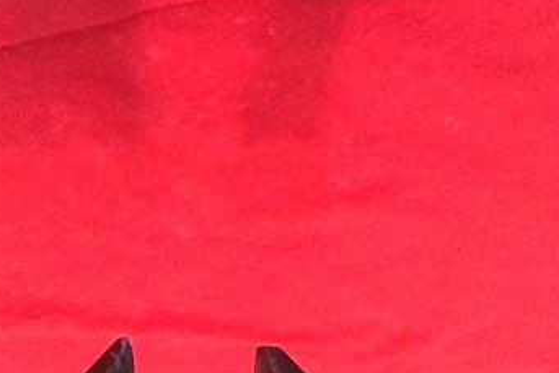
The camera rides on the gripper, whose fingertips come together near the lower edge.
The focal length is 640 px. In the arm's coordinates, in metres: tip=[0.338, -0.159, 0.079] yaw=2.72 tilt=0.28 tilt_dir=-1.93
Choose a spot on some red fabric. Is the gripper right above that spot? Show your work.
Red fabric: pixel (396, 134)
Where the gripper would land: (202, 217)
Offset right in the picture ≈ 0.057 m
Offset up in the picture ≈ 0.030 m
Picture right, in the arm's axes = (cos(yaw), sin(yaw)) = (cos(2.72), sin(2.72)) = (-0.912, 0.409)
Picture up, in the arm's axes = (-sin(yaw), cos(yaw)) = (-0.409, -0.912)
Move = offset right · picture right + offset up · picture up = 0.057 · (-0.912, 0.409) + 0.030 · (-0.409, -0.912) = (-0.064, -0.004) m
Goal = tip + move = (0.338, -0.159) + (-0.064, -0.004) = (0.274, -0.163) m
Length of the move = √((-0.064)² + (-0.004)²) = 0.064 m
Lined up (within 0.02 m)? 0.064 ≥ 0.02, so no
